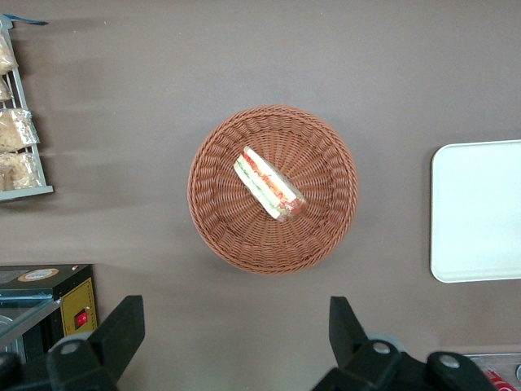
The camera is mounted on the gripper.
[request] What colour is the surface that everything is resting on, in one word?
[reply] Grey
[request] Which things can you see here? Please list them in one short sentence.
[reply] I can see a wrapped sandwich in a round woven basket, a white tray, a rack of packaged food, a black and yellow machine with a red switch, and part of a red and white item.
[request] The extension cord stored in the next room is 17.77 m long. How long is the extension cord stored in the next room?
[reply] 17.77 m
[request] Are my fingertips within 200 millimeters of the basket at (273, 245)?
[reply] No
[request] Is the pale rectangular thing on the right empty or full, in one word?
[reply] Empty
